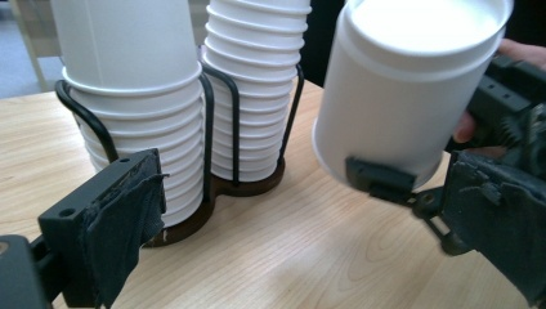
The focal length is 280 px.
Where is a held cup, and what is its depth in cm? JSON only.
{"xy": [401, 97], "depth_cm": 13.1}
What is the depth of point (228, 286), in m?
0.220
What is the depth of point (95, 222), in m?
0.061
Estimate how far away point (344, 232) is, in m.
0.280
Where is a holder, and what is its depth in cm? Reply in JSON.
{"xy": [222, 184], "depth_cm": 29.4}
